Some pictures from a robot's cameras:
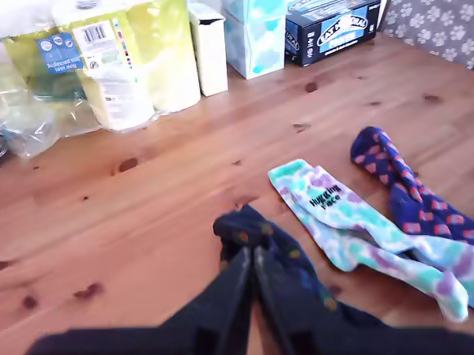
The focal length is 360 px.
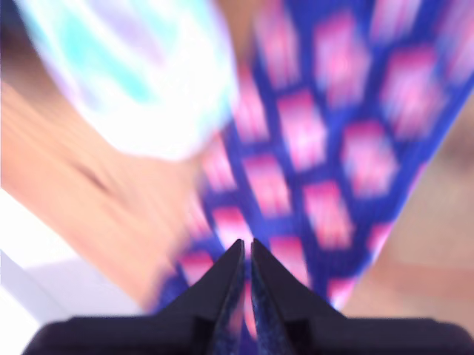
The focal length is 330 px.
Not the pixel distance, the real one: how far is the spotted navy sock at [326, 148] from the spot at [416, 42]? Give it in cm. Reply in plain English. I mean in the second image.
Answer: 5.2 centimetres
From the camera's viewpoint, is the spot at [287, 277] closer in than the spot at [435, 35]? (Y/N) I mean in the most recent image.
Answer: Y
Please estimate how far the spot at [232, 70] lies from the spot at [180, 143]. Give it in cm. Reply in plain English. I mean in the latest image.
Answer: 4.4 centimetres or so.
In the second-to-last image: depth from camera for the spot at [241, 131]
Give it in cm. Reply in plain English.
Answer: Roughly 66.7 centimetres from the viewpoint.
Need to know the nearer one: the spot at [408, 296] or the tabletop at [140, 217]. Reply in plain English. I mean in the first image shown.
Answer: The spot at [408, 296] is closer.
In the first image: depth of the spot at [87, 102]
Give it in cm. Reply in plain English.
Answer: 65.9 centimetres.
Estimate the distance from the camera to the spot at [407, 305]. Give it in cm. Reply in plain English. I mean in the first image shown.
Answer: Around 40.5 centimetres.
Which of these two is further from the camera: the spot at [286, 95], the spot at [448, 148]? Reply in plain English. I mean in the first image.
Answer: The spot at [286, 95] sits farther back.
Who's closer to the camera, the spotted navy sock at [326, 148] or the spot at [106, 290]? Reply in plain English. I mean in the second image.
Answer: the spotted navy sock at [326, 148]
